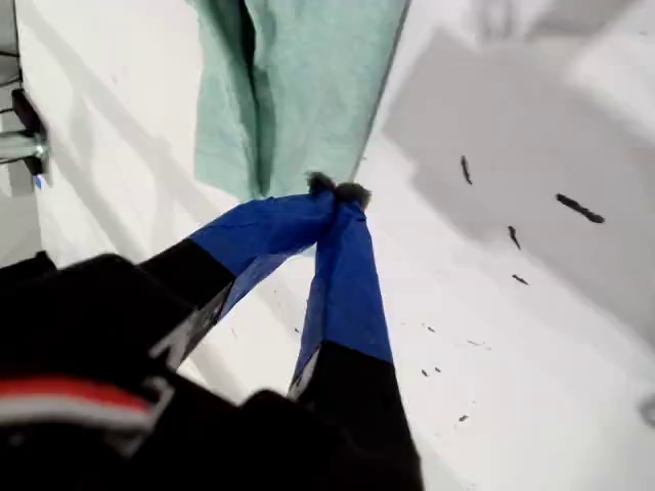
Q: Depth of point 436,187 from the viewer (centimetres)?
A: 19.9 centimetres
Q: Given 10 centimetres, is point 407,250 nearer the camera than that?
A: no
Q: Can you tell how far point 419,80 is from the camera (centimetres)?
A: 18.7 centimetres
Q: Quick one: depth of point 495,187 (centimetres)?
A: 18.0 centimetres
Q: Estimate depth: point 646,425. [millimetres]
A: 169 millimetres
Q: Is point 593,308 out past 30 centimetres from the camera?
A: no
